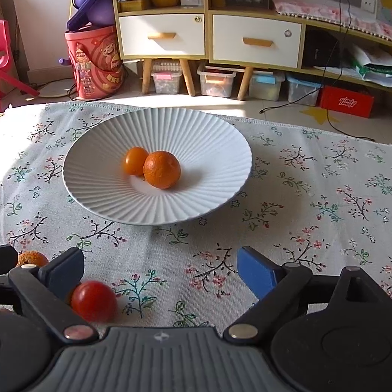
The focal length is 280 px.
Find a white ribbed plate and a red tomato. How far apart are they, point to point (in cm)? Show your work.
White ribbed plate: at (200, 126), depth: about 35.1 cm
Red tomato: at (94, 301), depth: about 19.1 cm
Offset in the image plane: about 19.0 cm
Depth offset = 35.1 - 19.1 = 16.0 cm
Total distance = sqrt(offset in the image plane^2 + depth offset^2) = sqrt(19.0^2 + 16.0^2) = 24.8 cm
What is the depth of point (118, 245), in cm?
25.9
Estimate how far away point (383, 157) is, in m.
0.341
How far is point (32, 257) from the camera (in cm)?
22.3
